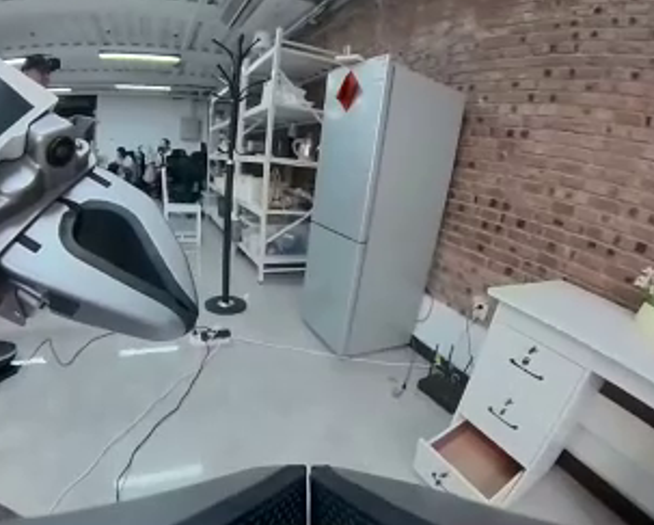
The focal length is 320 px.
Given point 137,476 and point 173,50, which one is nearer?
point 137,476

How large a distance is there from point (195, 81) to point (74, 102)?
239.8 centimetres

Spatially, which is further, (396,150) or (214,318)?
(214,318)

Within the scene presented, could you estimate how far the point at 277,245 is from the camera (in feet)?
9.610

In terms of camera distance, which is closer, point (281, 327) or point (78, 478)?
point (78, 478)

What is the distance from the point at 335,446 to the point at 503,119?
1745 mm

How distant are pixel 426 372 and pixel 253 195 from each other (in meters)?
2.067

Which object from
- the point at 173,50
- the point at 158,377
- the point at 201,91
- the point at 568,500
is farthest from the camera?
the point at 201,91

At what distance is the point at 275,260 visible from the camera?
9.428ft

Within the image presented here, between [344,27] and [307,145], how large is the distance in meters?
1.193

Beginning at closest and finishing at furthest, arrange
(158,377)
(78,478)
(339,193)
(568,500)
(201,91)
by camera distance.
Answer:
(78,478) → (568,500) → (158,377) → (339,193) → (201,91)

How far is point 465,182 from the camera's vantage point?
1.770m

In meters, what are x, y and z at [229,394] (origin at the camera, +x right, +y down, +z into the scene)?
(-0.453, 0.606, 1.396)

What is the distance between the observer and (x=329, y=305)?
1869mm

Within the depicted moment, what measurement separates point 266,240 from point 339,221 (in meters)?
1.197

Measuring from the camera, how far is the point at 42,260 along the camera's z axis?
13.1 centimetres

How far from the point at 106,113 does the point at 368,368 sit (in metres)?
6.509

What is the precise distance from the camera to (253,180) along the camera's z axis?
2.900 meters

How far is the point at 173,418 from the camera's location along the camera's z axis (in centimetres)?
118.7

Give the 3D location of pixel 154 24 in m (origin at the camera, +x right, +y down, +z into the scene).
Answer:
(-2.501, -3.640, 4.077)

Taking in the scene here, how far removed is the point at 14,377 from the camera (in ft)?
3.832

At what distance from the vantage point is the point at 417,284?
1918mm

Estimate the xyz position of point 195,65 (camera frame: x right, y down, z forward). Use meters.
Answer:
(-2.468, -3.851, 5.679)
